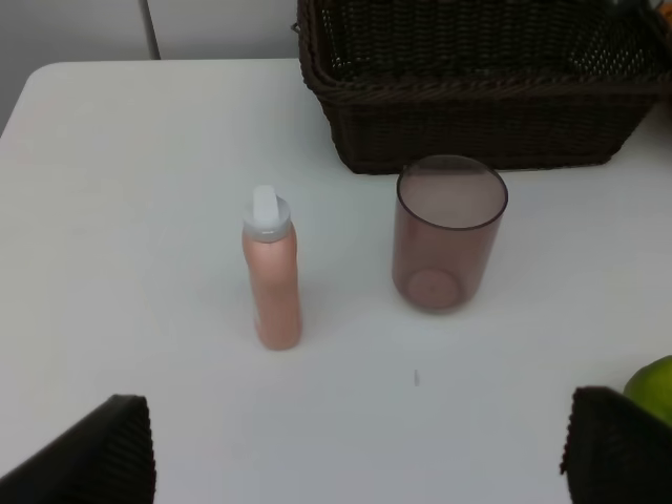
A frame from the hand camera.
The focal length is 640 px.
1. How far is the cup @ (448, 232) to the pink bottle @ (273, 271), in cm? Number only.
10.7
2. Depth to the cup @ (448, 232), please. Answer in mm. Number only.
382
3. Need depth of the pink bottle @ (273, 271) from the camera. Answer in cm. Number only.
38.0
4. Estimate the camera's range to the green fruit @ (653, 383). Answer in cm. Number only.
36.5
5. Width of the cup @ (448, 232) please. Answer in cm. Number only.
6.5
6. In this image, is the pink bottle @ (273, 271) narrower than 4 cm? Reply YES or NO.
YES
